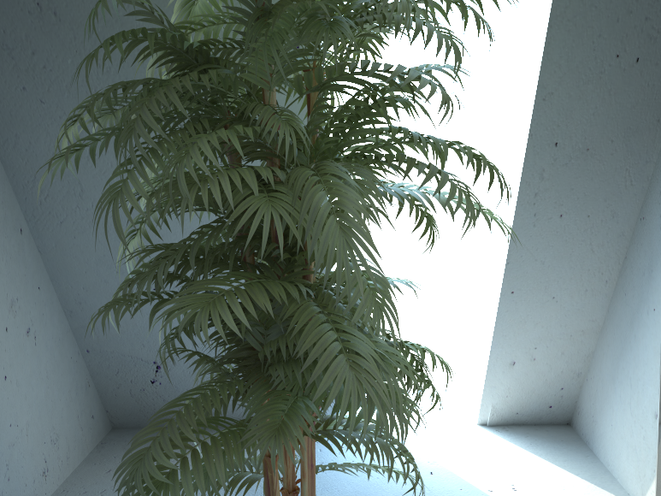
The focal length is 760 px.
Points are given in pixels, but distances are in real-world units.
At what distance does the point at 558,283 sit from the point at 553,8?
3.77 feet

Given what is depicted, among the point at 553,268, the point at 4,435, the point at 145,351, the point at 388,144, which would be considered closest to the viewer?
the point at 388,144

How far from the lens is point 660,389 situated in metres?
2.55

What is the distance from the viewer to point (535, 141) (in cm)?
253

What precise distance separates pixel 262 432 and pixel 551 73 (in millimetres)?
1548

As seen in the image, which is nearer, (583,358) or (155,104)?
(155,104)

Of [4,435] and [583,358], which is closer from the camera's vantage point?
[4,435]

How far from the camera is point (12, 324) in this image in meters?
2.63

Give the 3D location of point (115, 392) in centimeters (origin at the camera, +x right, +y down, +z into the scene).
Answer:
(-100, 68, 349)

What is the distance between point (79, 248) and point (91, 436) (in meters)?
1.02

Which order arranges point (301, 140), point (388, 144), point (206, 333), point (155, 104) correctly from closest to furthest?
point (206, 333) → point (155, 104) → point (388, 144) → point (301, 140)

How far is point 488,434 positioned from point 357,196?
99.4 inches

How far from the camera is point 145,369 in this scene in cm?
336

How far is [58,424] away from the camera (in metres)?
3.02

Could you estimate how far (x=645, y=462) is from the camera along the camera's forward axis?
269 centimetres

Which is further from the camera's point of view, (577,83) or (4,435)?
(4,435)

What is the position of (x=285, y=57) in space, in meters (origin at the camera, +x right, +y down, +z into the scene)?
(-0.09, -0.37, 1.48)

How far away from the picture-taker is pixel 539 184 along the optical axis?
2.65 meters

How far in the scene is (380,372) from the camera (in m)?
1.33

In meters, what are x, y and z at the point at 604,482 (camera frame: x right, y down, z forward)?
(1.07, 0.92, 2.96)

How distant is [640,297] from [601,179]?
0.45 m

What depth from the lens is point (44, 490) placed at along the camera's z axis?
2861 millimetres

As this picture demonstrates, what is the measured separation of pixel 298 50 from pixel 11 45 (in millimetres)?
1179
